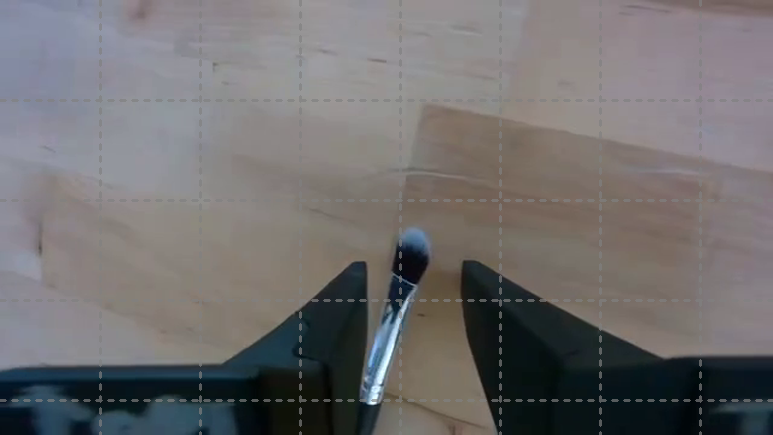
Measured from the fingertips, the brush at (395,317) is 1.6 centimeters away.
